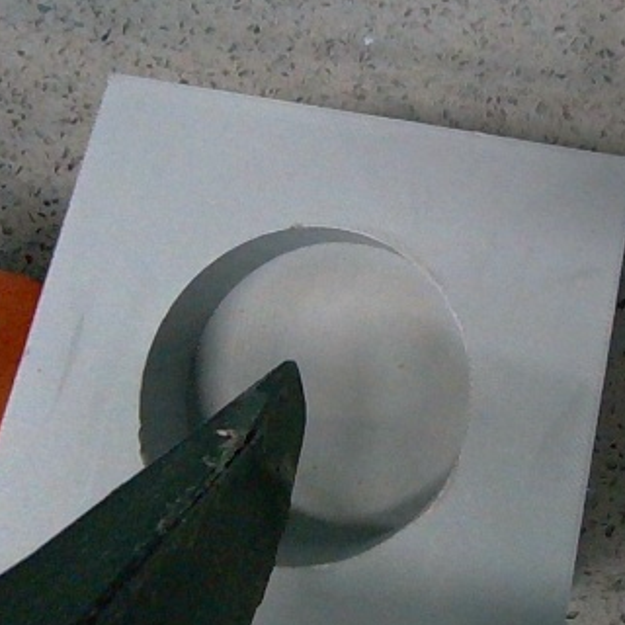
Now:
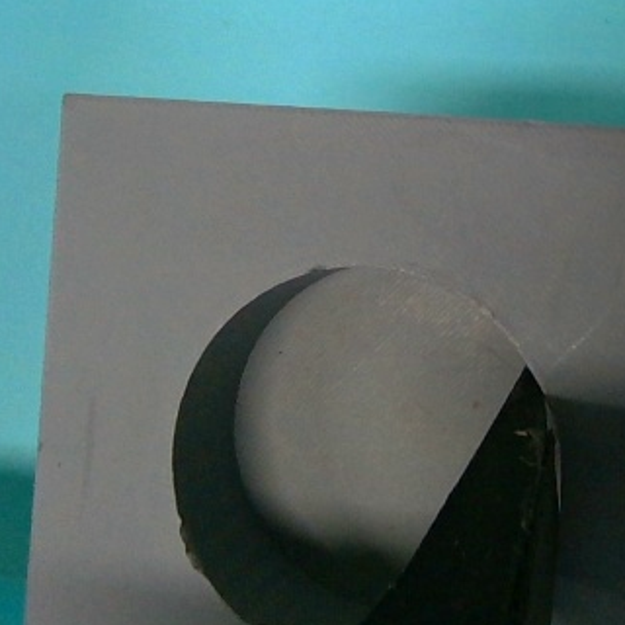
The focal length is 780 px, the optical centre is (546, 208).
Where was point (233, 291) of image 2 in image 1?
moved
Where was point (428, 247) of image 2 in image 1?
moved
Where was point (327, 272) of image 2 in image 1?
moved
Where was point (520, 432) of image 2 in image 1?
on the gripper
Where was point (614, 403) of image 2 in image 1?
moved
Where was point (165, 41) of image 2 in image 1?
out of view
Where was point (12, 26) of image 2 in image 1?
out of view
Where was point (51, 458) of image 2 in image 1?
moved
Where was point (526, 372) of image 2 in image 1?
on the gripper
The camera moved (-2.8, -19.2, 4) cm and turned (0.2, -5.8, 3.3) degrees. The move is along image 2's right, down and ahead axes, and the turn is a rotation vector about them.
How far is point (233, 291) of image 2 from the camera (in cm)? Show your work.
Same point in image 1: it moved, so can't triangulate
Depth ≈ 9.6 cm
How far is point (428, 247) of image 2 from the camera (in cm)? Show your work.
Same point in image 1: it moved, so can't triangulate
Depth ≈ 9.3 cm
